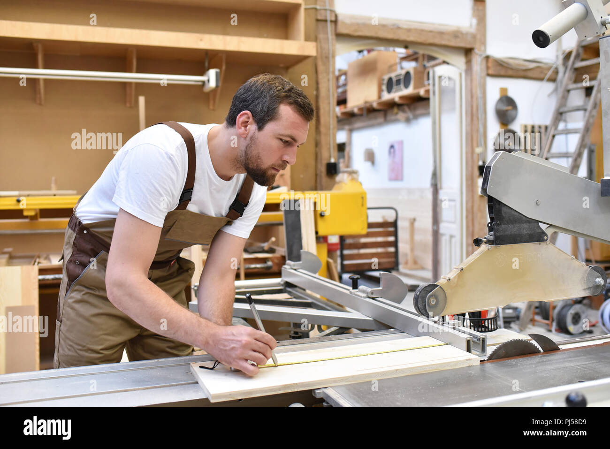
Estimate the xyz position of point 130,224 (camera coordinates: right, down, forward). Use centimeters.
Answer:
(-44, 0, 133)

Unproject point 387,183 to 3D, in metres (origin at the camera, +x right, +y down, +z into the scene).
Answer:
(1.23, -0.62, 7.92)

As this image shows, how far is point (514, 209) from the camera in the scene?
1.35 metres

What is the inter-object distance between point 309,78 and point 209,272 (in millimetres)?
2823

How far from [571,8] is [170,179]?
3.69ft

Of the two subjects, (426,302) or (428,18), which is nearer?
(426,302)

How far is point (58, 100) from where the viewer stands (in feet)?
12.0

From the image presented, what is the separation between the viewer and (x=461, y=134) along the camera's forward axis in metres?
5.23

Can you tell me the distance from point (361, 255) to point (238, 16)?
275 centimetres

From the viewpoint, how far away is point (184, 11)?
12.7 ft

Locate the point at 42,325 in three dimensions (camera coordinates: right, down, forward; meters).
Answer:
(-1.72, 0.66, 3.48)

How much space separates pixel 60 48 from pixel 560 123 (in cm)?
472

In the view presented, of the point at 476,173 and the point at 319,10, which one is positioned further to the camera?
the point at 476,173

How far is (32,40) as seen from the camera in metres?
3.20

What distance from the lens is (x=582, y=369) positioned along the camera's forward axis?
1336mm

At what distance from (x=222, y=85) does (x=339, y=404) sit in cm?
329

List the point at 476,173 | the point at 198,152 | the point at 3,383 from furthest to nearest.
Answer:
the point at 476,173, the point at 198,152, the point at 3,383

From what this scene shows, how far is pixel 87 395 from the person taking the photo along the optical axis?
3.80 ft

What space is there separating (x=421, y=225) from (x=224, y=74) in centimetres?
389

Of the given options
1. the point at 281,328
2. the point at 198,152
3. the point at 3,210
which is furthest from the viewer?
the point at 3,210

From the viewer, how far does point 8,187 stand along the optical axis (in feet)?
11.8

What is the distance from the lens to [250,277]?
12.0 ft
